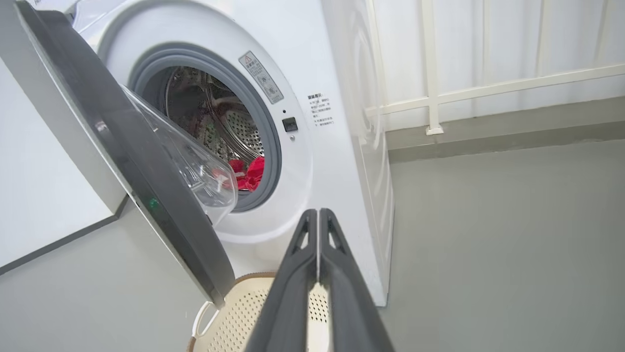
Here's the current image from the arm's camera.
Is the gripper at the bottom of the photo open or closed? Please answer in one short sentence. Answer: The gripper is closed.
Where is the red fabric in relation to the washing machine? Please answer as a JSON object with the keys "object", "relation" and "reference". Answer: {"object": "red fabric", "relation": "in", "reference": "washing machine drum"}
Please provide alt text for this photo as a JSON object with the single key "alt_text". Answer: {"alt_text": "A dark gripper points towards a white front-loading washing machine with its door open, beside a grey floor and a white railing."}
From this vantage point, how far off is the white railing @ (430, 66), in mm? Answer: 1090
